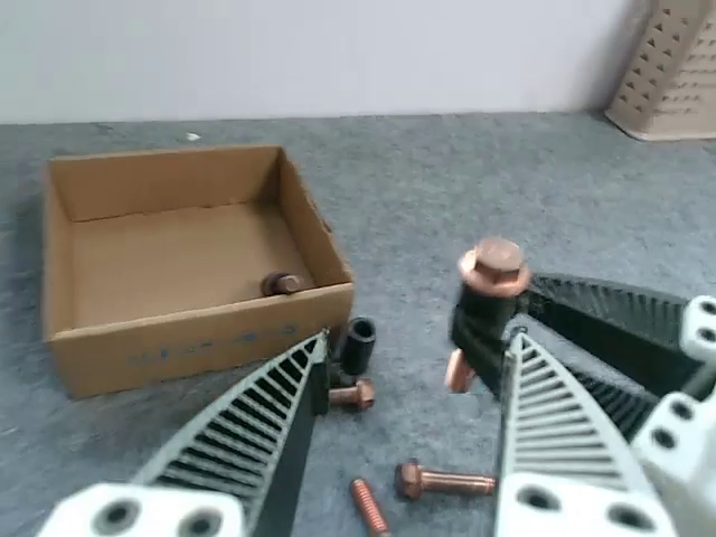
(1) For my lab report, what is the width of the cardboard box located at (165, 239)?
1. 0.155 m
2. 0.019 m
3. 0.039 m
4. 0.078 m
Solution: 1. 0.155 m
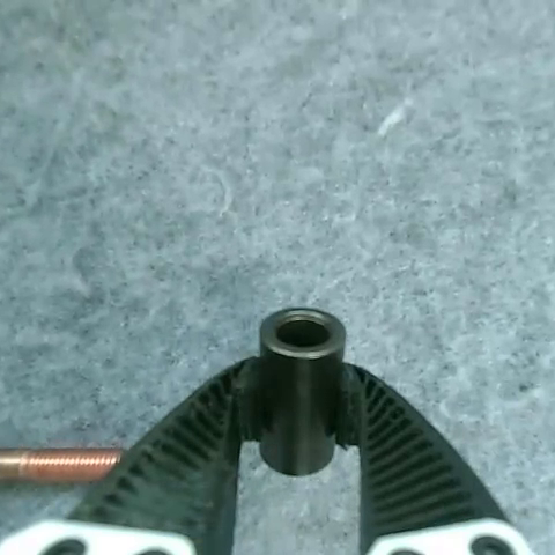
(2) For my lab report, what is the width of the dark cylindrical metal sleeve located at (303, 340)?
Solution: 0.017 m
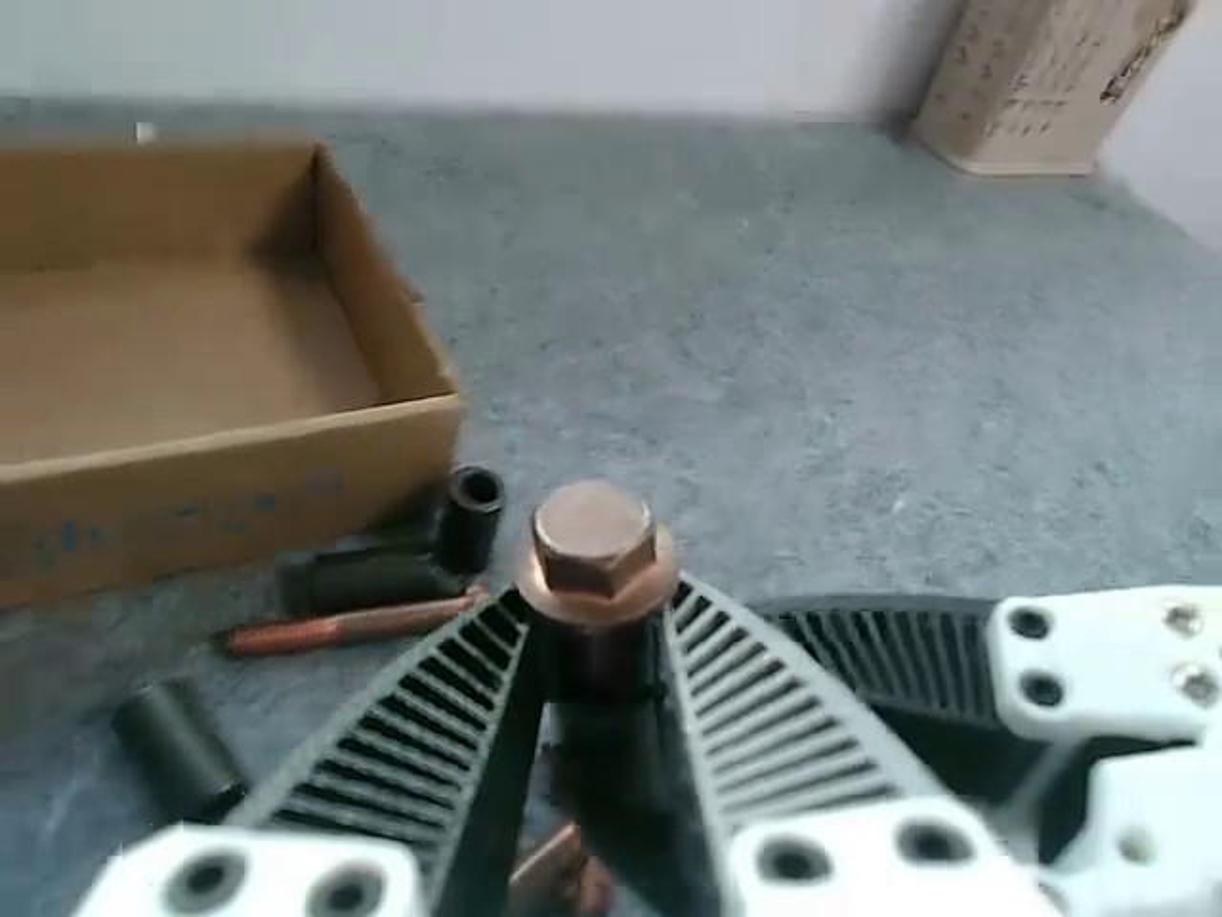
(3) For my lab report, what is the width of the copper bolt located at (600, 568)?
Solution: 0.019 m
